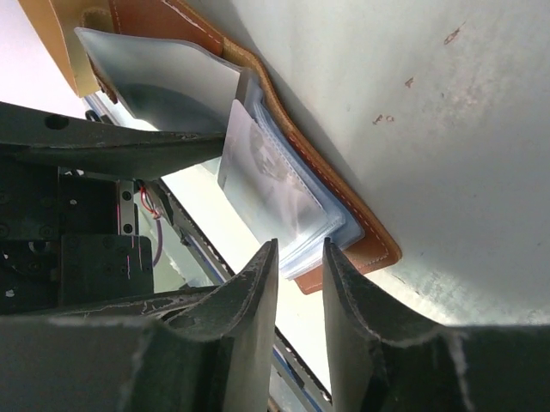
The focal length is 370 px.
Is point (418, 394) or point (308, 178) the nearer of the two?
point (418, 394)

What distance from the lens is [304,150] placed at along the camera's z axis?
13.3 centimetres

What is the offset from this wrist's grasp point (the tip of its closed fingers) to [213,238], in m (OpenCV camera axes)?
(-0.073, 0.016, 0.238)

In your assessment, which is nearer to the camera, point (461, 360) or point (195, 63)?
point (461, 360)

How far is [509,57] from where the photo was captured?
0.063 meters

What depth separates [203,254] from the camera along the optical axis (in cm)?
48.4

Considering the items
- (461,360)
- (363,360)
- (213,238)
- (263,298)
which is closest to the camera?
(461,360)

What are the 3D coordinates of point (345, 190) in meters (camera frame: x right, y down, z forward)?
(0.025, -0.005, 0.127)

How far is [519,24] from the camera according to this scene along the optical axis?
0.194 ft

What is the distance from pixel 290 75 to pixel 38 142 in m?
0.120

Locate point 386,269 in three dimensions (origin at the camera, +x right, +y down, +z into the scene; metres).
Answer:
(0.041, 0.023, 0.134)

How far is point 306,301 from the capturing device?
0.774 ft

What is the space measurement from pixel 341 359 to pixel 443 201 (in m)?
0.048

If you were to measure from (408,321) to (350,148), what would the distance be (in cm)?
6.1

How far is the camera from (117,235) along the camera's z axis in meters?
0.212

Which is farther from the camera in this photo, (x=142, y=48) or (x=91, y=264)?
(x=91, y=264)

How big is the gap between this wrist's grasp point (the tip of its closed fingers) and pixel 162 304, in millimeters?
65

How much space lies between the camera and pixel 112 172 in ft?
0.683

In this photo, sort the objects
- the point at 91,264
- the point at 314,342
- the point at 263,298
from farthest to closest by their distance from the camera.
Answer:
1. the point at 314,342
2. the point at 91,264
3. the point at 263,298

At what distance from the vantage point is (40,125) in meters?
0.173

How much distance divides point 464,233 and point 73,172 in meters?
0.200

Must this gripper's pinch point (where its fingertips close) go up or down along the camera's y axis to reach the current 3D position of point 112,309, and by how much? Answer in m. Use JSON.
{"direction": "down", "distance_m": 0.027}

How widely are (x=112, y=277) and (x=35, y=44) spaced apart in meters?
0.631

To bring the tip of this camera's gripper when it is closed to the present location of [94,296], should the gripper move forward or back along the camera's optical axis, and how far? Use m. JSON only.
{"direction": "forward", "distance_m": 0.047}

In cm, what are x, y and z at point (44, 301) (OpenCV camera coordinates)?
(-11.2, 4.7, 18.9)

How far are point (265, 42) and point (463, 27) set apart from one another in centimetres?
7.4

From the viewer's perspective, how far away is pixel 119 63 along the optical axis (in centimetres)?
15.6
